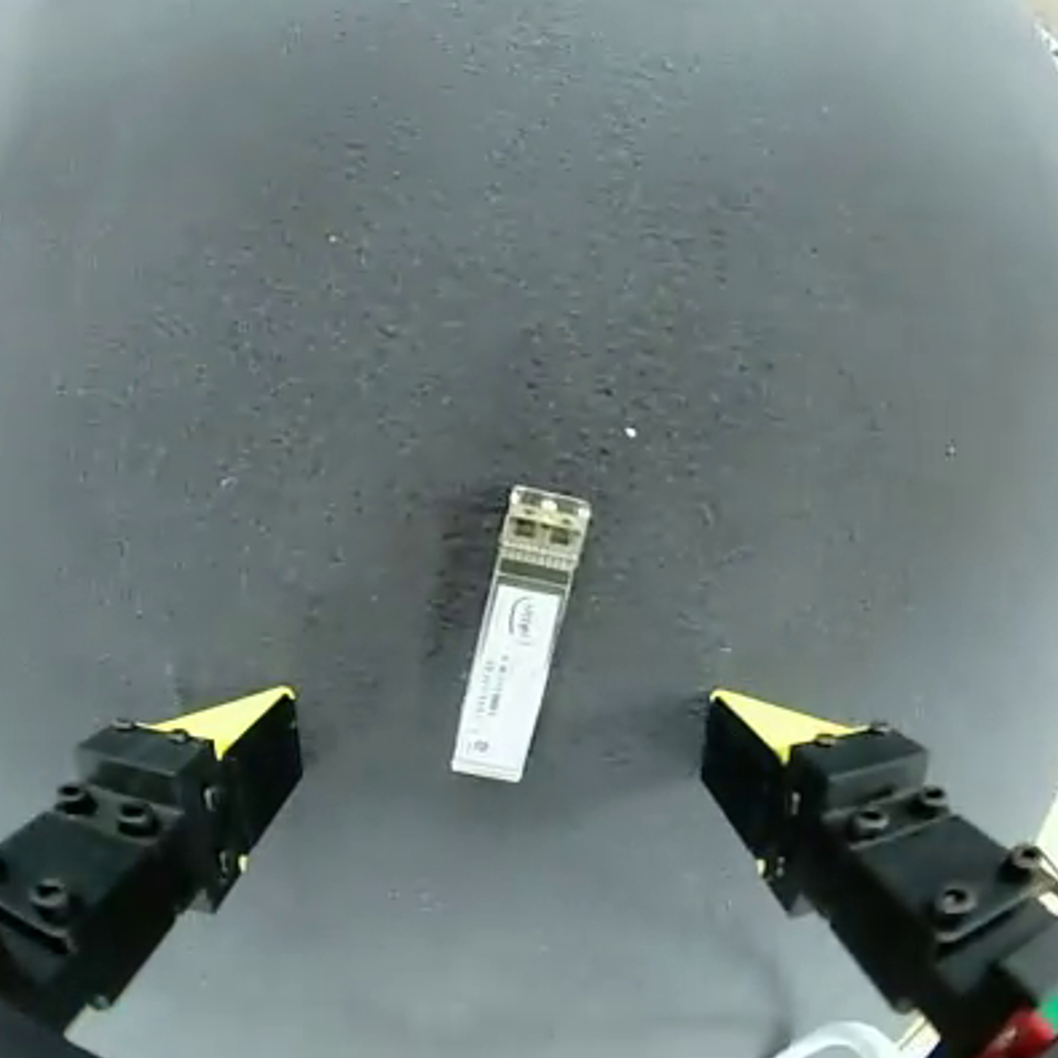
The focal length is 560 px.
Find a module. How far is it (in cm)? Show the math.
Location: (520, 633)
Endpoints: (480, 626), (556, 645)
Size in pixels = sqrt((556 - 480)**2 + (645 - 626)**2) = 78 px
Real size ~ 1.3 cm
Distance = focal length * real size / size in pixels = 560 * 1.3 / 78 = 9.3 cm
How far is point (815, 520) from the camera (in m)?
0.102
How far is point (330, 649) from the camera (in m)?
0.103
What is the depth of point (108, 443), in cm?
10.3
